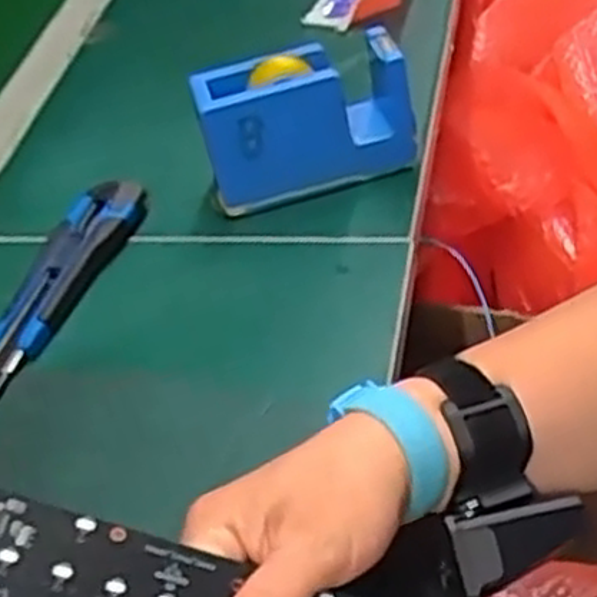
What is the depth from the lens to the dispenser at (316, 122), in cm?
63.2
